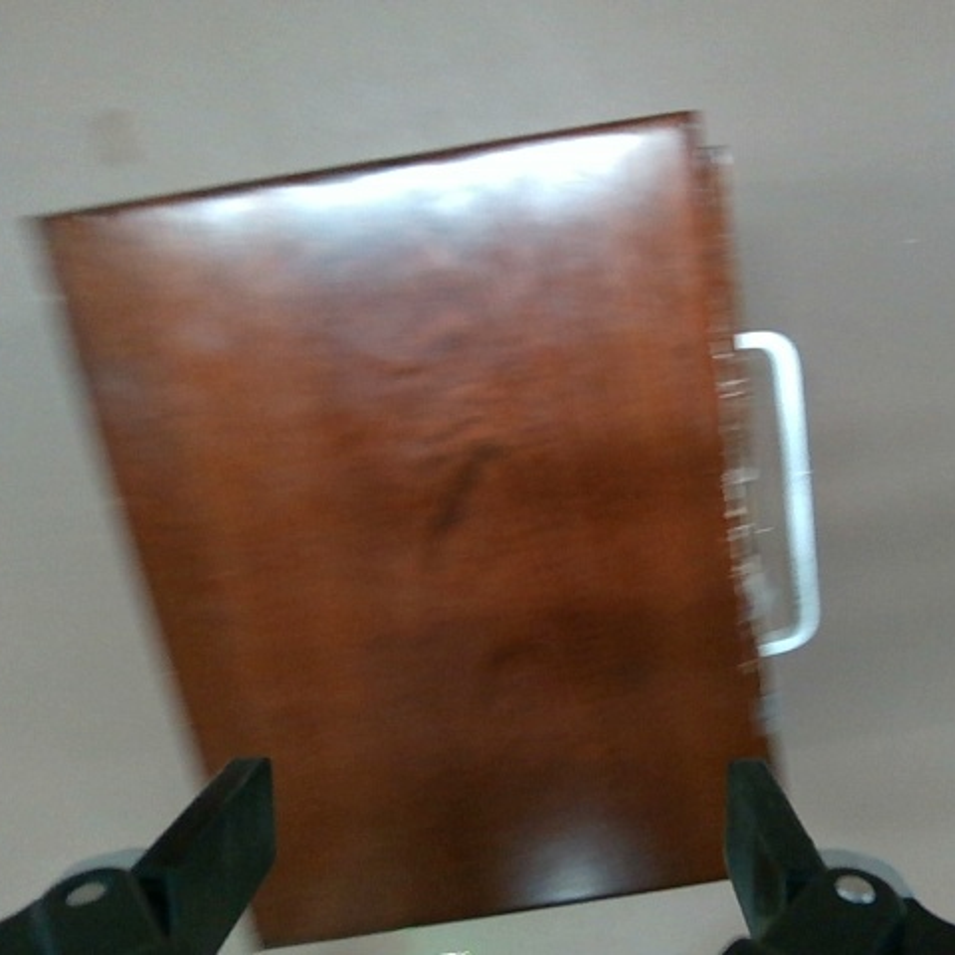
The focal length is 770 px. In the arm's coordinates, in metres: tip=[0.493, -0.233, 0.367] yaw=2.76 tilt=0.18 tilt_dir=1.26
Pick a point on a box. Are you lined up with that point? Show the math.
Box: at (434, 518)
Spot straight below the gripper: (518, 530)
Gap right in the image ≈ -0.035 m
Gap up in the image ≈ 0.006 m
Image right, in the arm's axes = (cos(yaw), sin(yaw)) = (cos(2.76), sin(2.76)) = (-0.928, 0.372)
Image up, in the arm's axes = (-sin(yaw), cos(yaw)) = (-0.372, -0.928)
Move = gap right * image right + gap up * image up = -0.035 * (-0.928, 0.372) + 0.006 * (-0.372, -0.928) = (0.030, -0.019) m
New position = tip + move = (0.493, -0.233) + (0.030, -0.019) = (0.523, -0.252) m
Length of the move = sqrt(0.030^2 + (-0.019)^2) = 0.036 m
Lined up (within 0.02 m)? 0.036 >= 0.02, so no
